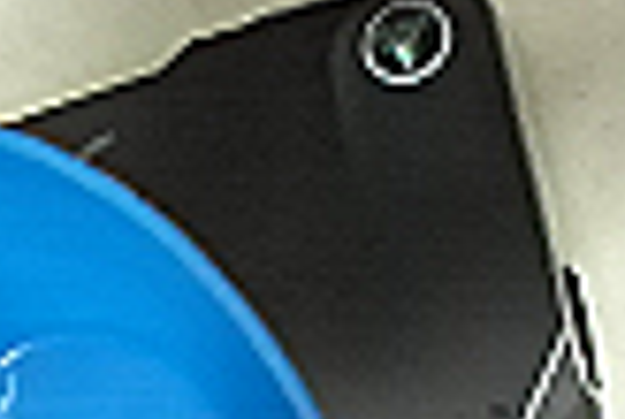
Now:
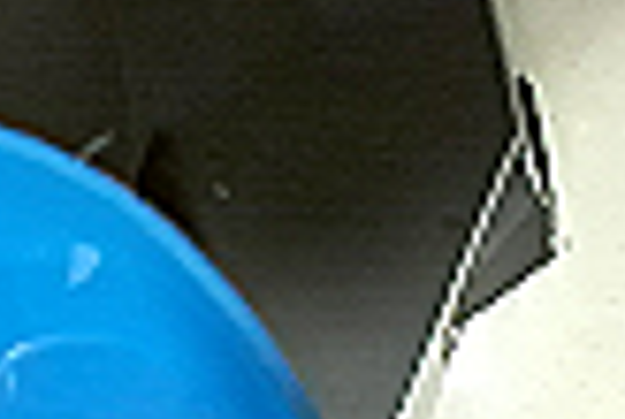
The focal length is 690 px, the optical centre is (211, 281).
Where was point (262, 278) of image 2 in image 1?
out of view
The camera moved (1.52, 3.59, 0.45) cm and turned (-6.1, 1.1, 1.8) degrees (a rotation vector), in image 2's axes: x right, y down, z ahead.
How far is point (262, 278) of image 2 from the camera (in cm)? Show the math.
In image 1: out of view, so can't triangulate
Depth ≈ 42.7 cm
